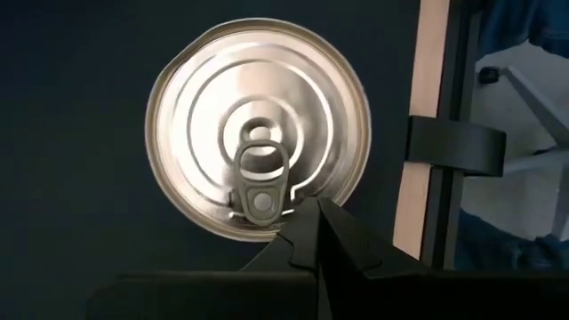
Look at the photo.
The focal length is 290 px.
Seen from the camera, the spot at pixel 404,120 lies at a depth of 164 millimetres.
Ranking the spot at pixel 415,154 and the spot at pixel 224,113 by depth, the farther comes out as the spot at pixel 415,154.
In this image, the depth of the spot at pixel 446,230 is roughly 167 millimetres.
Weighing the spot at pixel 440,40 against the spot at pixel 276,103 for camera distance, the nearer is the spot at pixel 276,103.
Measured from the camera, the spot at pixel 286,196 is 118 millimetres away.
